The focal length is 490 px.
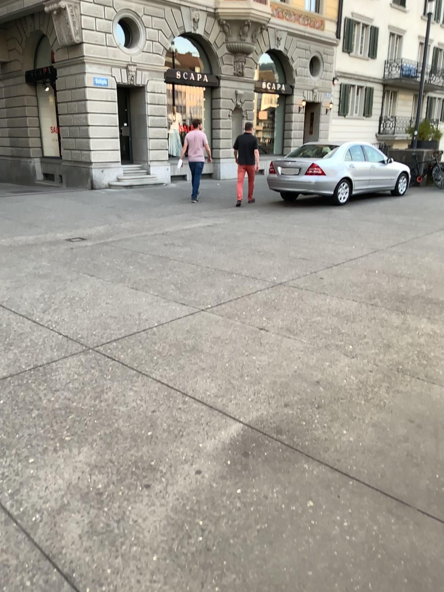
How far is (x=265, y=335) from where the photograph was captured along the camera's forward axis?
147 inches

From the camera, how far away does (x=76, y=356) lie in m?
3.37

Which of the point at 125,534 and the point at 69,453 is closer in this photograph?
the point at 125,534

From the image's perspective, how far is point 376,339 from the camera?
11.9ft

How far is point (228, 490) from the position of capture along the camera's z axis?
2.08 m

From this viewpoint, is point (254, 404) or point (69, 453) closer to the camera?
point (69, 453)

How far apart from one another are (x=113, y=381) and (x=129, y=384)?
0.36 ft

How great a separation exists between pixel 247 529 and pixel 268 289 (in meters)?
3.17

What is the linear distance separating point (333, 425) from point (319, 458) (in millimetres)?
297

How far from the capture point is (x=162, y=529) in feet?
6.15

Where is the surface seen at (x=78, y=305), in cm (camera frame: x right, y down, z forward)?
(-129, 10, 441)

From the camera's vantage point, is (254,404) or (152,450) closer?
(152,450)

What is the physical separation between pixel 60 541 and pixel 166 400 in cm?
106

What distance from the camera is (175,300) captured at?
454 centimetres

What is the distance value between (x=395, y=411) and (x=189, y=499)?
1.27 m

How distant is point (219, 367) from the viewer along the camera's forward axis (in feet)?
10.5

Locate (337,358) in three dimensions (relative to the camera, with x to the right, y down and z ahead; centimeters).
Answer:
(78, 43, 333)

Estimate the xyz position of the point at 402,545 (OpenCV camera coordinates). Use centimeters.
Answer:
(65, 91, 179)

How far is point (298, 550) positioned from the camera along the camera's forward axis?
1.77m

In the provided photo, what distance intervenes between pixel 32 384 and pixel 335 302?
2.67 metres

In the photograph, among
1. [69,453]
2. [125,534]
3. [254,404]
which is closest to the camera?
[125,534]

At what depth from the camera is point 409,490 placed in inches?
81.7

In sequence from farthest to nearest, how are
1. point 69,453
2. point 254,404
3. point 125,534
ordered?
1. point 254,404
2. point 69,453
3. point 125,534
